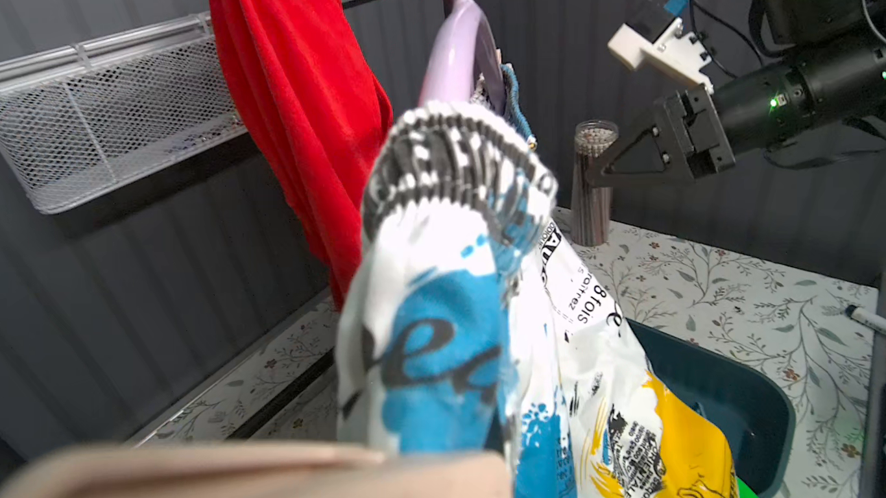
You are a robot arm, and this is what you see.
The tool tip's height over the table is 16.2 inches.
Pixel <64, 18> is 19.1 inches above the table.
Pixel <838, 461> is 0.0 inches above the table.
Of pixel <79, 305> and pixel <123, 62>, pixel <123, 62> is higher.
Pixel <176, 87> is 15.5 inches above the table.
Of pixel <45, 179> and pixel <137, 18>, pixel <45, 179> is lower.
